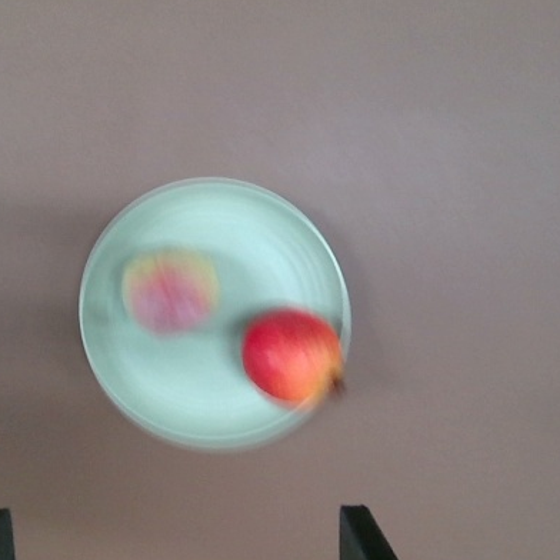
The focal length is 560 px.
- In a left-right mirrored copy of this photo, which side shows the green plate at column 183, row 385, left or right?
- right
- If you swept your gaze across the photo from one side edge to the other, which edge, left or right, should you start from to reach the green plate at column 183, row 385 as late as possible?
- right
